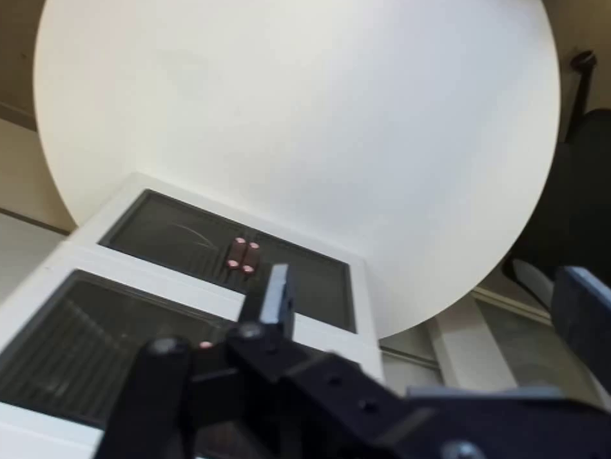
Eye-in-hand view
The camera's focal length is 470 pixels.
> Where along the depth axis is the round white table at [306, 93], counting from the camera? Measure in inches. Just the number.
31.6
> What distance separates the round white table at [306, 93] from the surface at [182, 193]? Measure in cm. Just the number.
29.0
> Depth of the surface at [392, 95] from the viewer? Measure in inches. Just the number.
31.2
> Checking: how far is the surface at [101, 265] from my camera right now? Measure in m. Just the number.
0.631
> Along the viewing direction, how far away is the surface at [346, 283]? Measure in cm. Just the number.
81.9
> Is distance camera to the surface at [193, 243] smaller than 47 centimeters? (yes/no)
no
